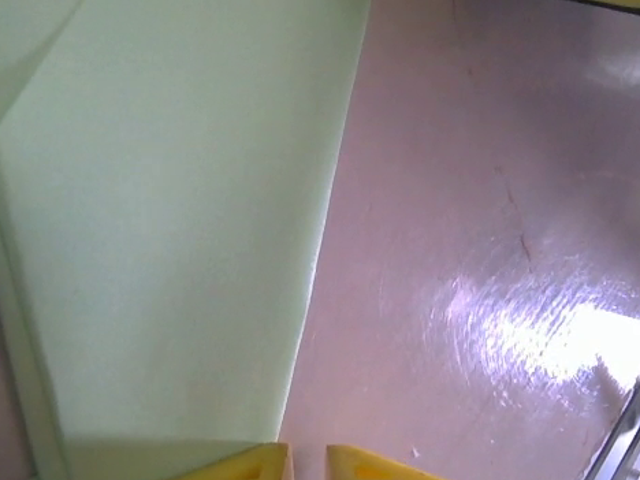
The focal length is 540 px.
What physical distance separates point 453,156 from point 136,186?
69mm

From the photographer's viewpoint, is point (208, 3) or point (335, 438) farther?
point (335, 438)

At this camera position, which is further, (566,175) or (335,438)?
(566,175)

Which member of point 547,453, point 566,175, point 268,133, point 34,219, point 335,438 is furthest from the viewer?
point 547,453

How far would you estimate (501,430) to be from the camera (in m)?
0.153

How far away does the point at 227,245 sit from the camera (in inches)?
3.06

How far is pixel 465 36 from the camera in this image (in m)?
0.109

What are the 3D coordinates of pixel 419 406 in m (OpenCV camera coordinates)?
(0.022, 0.038, 0.120)

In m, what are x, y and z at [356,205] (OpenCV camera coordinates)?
(0.006, -0.006, 0.095)

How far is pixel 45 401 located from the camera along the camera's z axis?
0.063 metres

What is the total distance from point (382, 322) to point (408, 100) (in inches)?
1.66

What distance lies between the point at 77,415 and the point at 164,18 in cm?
5.1

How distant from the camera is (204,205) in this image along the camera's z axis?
7.4cm

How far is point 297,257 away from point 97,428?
0.039m

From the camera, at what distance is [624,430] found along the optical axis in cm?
24.1

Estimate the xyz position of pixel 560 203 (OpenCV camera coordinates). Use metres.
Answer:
(0.066, -0.010, 0.152)

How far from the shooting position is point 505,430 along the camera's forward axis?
154 mm

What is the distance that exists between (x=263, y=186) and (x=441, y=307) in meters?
0.057

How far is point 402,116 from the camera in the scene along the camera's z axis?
0.329 ft

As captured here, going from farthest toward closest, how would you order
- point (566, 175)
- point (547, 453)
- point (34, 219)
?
point (547, 453) → point (566, 175) → point (34, 219)

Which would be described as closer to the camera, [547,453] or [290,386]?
[290,386]

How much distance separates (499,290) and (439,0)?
7.1 centimetres

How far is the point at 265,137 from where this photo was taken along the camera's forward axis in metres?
0.080
